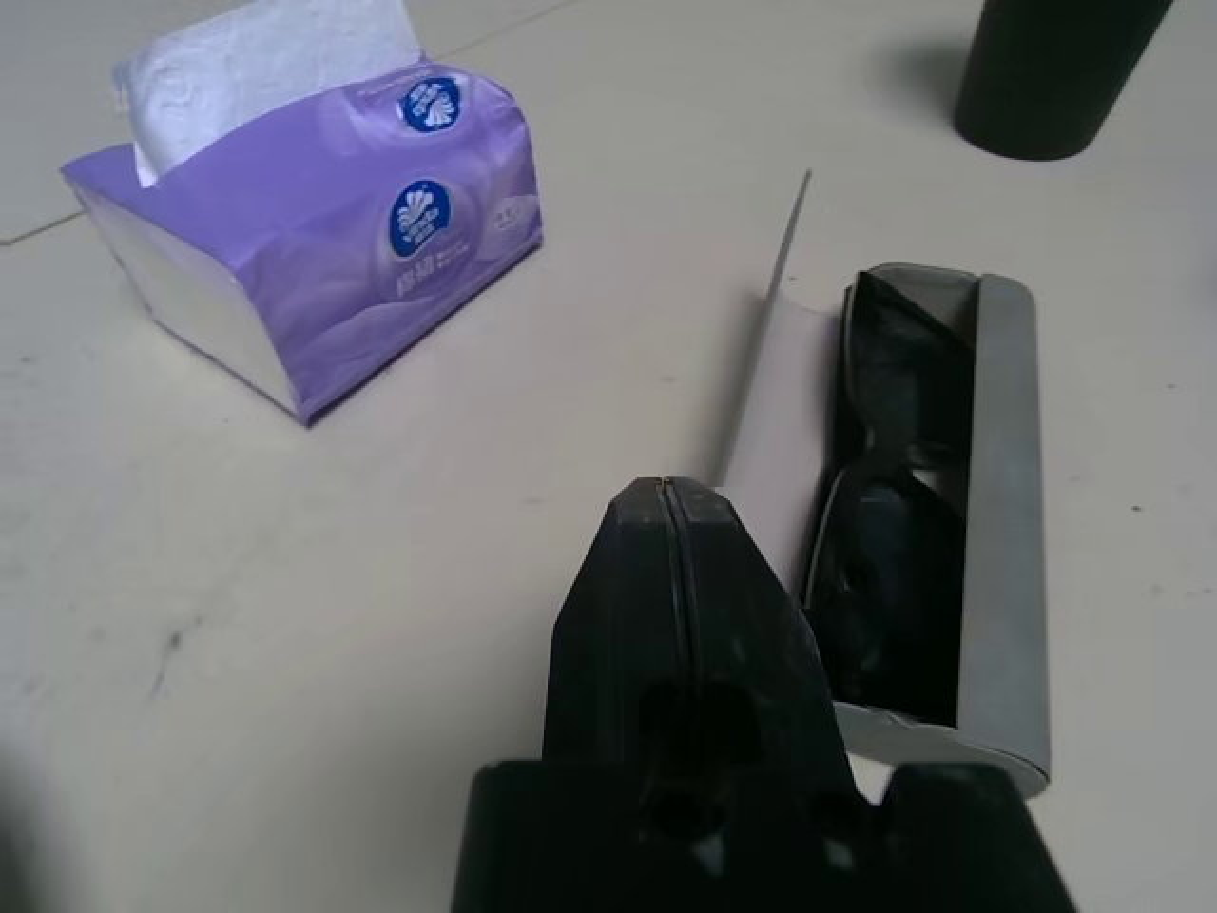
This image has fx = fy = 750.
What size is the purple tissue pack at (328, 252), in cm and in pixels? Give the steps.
Physical span ≈ 14.2 cm
Edges: (146, 302), (536, 195)
Apparent span = √((536 - 146)² + (302 - 195)²) = 404 px
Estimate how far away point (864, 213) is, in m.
0.297
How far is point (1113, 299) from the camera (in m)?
0.259
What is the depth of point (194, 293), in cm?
22.5
